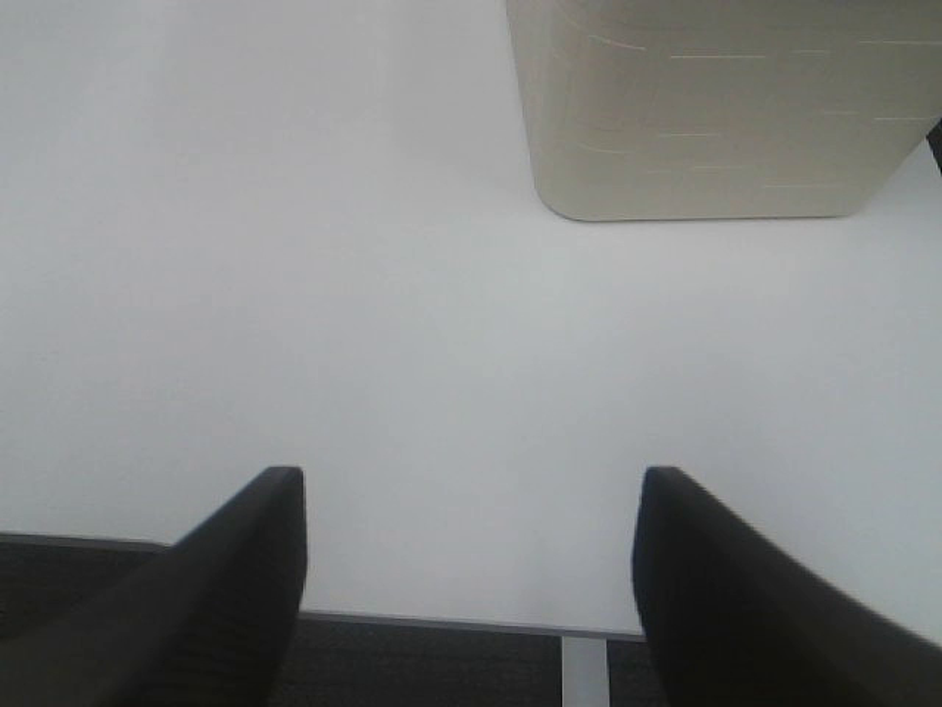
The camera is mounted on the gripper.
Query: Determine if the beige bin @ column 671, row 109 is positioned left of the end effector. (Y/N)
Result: N
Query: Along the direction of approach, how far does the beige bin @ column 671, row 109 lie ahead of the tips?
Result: About 11.2 in.
